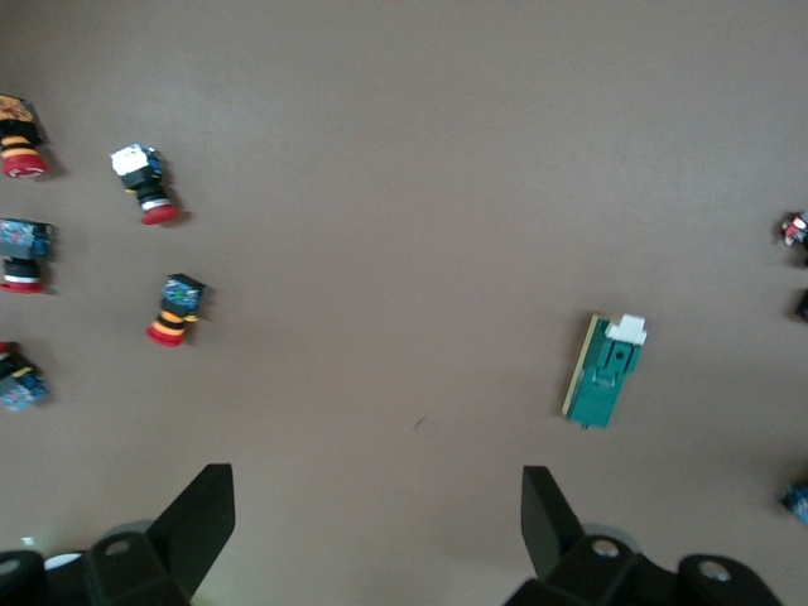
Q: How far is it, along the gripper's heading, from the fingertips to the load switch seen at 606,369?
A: 34.9cm.
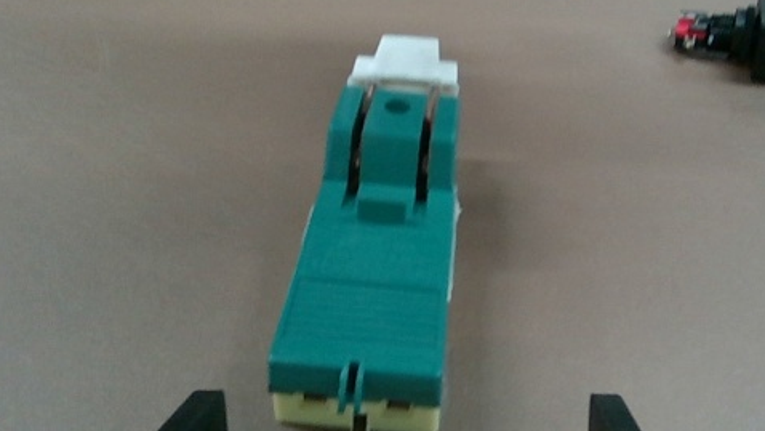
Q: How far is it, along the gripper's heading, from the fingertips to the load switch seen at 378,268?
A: 1.3cm.
